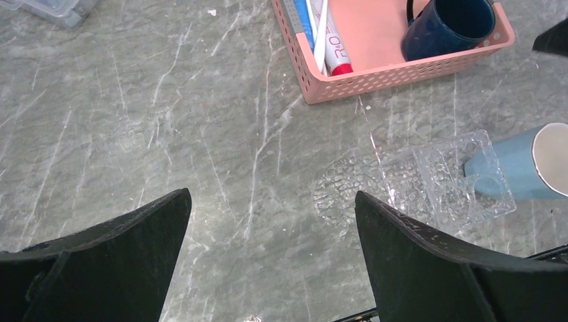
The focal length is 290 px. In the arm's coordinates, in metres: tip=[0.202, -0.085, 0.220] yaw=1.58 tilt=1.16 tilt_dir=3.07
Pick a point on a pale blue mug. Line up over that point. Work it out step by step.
Pale blue mug: pixel (531, 153)
Going straight down, the gripper lands at: (246, 222)
Error right in the picture: about 0.290 m
Error up in the picture: about 0.070 m
Picture right, in the arm's axes = (cos(yaw), sin(yaw)) = (cos(1.58), sin(1.58)) = (-0.009, 1.000)
Picture up, in the arm's axes = (-sin(yaw), cos(yaw)) = (-1.000, -0.009)
Move = error right * picture right + error up * picture up = 0.290 * (-0.009, 1.000) + 0.070 * (-1.000, -0.009) = (-0.073, 0.289) m
New position = tip + move = (0.202, -0.085) + (-0.073, 0.289) = (0.129, 0.204) m
Length of the move = sqrt((-0.073)^2 + 0.289^2) = 0.298 m
Lined up to begin with (within 0.02 m)? 0.298 >= 0.02, so no
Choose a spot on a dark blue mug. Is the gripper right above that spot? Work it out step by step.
Dark blue mug: pixel (441, 37)
Going straight down, the gripper lands at: (246, 222)
Error right in the picture: about 0.233 m
Error up in the picture: about 0.234 m
Picture right, in the arm's axes = (cos(yaw), sin(yaw)) = (cos(1.58), sin(1.58)) = (-0.009, 1.000)
Picture up, in the arm's axes = (-sin(yaw), cos(yaw)) = (-1.000, -0.009)
Move = error right * picture right + error up * picture up = 0.233 * (-0.009, 1.000) + 0.234 * (-1.000, -0.009) = (-0.236, 0.231) m
New position = tip + move = (0.202, -0.085) + (-0.236, 0.231) = (-0.034, 0.146) m
Length of the move = sqrt((-0.236)^2 + 0.231^2) = 0.330 m
Lined up (within 0.02 m)? 0.330 >= 0.02, so no
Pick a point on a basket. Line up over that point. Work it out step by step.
Basket: pixel (372, 23)
Going straight down, the gripper lands at: (246, 222)
Error right in the picture: about 0.179 m
Error up in the picture: about 0.304 m
Picture right, in the arm's axes = (cos(yaw), sin(yaw)) = (cos(1.58), sin(1.58)) = (-0.009, 1.000)
Picture up, in the arm's axes = (-sin(yaw), cos(yaw)) = (-1.000, -0.009)
Move = error right * picture right + error up * picture up = 0.179 * (-0.009, 1.000) + 0.304 * (-1.000, -0.009) = (-0.306, 0.176) m
New position = tip + move = (0.202, -0.085) + (-0.306, 0.176) = (-0.104, 0.091) m
Length of the move = sqrt((-0.306)^2 + 0.176^2) = 0.353 m
Lined up to begin with (within 0.02 m)? 0.353 >= 0.02, so no
